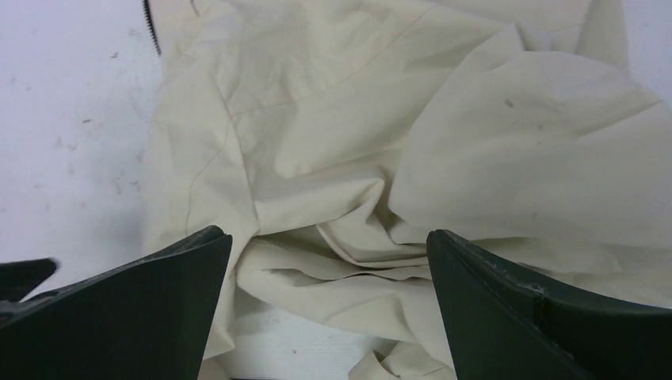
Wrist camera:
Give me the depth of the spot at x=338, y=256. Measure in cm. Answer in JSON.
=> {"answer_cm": 31.9}
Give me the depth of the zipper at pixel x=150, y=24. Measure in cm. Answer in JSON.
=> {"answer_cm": 40.6}
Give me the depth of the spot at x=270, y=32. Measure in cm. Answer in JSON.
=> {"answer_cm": 37.8}
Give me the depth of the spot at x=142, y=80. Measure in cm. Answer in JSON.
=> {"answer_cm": 41.6}
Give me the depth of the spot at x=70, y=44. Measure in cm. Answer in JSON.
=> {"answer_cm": 43.0}
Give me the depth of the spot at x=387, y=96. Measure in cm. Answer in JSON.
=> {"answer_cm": 36.0}
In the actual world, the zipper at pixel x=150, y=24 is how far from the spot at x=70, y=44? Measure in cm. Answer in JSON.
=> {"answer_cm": 11.9}
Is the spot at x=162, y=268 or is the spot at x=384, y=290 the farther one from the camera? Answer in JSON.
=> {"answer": "spot at x=384, y=290"}
